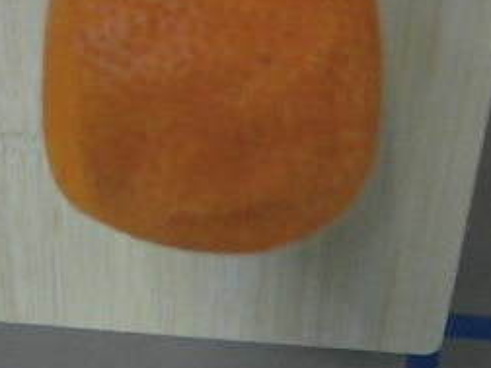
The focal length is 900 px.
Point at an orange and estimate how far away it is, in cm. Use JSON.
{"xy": [213, 49], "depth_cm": 16.3}
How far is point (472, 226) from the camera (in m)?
0.249
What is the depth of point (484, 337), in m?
0.267
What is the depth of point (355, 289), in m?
0.248
